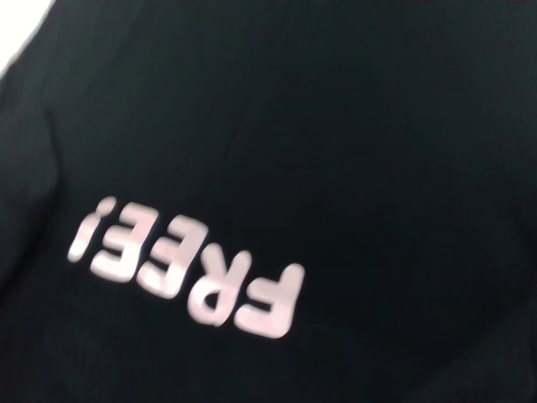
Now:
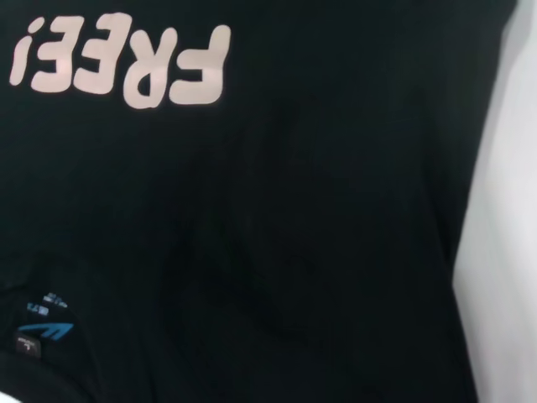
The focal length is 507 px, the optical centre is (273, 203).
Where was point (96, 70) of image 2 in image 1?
[164, 272]
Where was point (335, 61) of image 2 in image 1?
[403, 334]
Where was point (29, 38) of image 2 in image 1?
[98, 218]
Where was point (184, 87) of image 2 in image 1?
[251, 314]
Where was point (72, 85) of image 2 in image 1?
[135, 278]
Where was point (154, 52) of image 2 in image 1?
[226, 271]
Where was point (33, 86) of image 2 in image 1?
[92, 269]
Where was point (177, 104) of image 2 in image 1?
[242, 330]
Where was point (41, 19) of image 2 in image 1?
[112, 200]
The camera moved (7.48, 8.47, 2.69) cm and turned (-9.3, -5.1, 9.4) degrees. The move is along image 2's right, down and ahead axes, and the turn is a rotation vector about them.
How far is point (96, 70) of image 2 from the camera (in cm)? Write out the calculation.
Match in image 1: (164, 272)
Lens distortion: small
Without the rotation = (164, 272) rotated by (9.3, 5.1, -9.4) degrees = (217, 202)
Disparity in y = 202 - 70 = 132 px
Pixels from centre = 202 - 203 = -1 px
Depth = (focal length * move down - pixels from centre * move ahead) / disparity = (507 * 8.47 - (-1) * 2.69) / 132 = (4294.29 - (-2.69)) / 132 = 4296.98 / 132 = 32.6 cm
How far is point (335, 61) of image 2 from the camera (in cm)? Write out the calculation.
Match in image 1: (403, 334)
Lens distortion: small
Without the rotation = (403, 334) rotated by (9.3, 5.1, -9.4) degrees = (462, 225)
Disparity in y = 225 - 61 = 164 px
Pixels from centre = 225 - 203 = 22 px
Depth = (focal length * move down - pixels from centre * move ahead) / disparity = (507 * 8.47 - 22 * 2.69) / 164 = (4294.29 - 59.18) / 164 = 4235.11 / 164 = 25.8 cm
